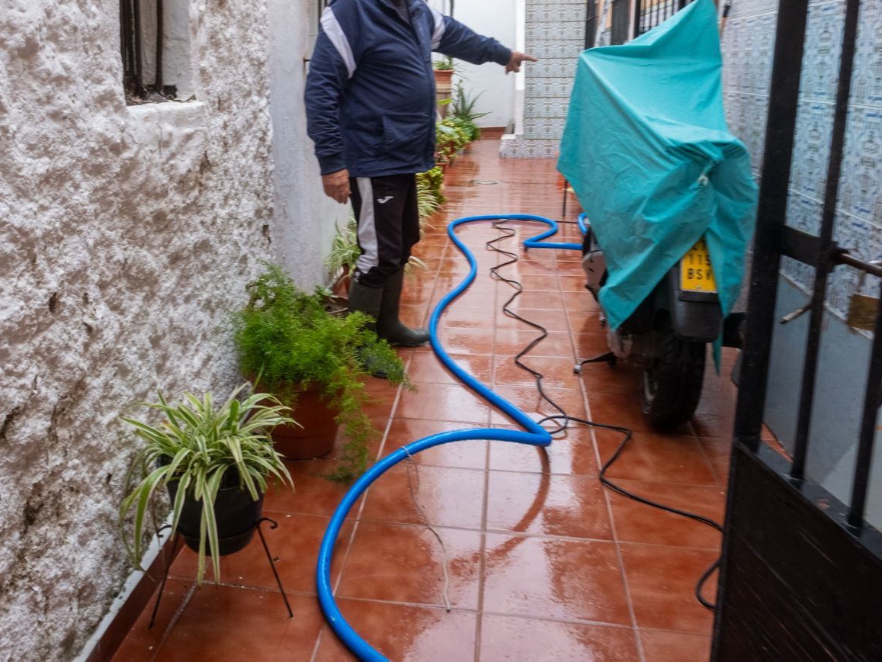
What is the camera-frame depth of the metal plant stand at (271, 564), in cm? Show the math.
Edges: (151, 613), (293, 613)
True size across the line of sight ≈ 38.4 cm
Size in the image = 293 - 151 = 142 px
Focal length ≈ 870 px
Distance from the camera = focal length · true size / size in the image = 870 · 38.4 / 142 = 235.3 cm
